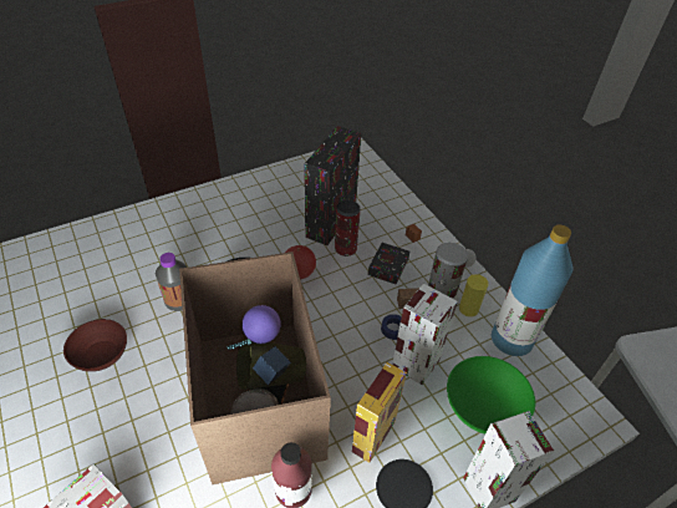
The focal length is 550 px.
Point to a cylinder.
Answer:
(473, 295)

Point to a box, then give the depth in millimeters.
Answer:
(388,263), 1250 millimeters

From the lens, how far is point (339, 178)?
4.030ft

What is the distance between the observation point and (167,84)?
215.6cm

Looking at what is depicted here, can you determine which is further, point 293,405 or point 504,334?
point 504,334

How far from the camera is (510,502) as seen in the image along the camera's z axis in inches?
35.90

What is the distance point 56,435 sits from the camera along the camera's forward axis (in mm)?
975

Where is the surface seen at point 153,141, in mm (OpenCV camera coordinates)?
(-759, -461, 2288)

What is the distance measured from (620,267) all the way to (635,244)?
7.34 inches

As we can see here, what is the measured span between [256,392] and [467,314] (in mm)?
489

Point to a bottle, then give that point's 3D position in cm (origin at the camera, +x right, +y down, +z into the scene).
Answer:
[291, 476], at (-7.0, 33.3, 82.1)

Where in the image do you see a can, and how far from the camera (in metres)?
[347,228], 1.228 metres

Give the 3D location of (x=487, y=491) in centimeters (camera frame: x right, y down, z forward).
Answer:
(23.4, 37.3, 86.4)

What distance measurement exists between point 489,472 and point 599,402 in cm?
34.7

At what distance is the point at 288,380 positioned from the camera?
99.2 cm

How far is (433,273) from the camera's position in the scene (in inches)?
46.46

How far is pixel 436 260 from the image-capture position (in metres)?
1.16

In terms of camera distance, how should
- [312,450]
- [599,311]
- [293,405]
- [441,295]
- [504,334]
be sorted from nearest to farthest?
1. [293,405]
2. [312,450]
3. [441,295]
4. [504,334]
5. [599,311]

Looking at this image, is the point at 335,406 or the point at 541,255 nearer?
the point at 541,255

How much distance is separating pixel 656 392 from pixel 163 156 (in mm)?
1983

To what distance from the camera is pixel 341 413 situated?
3.352ft
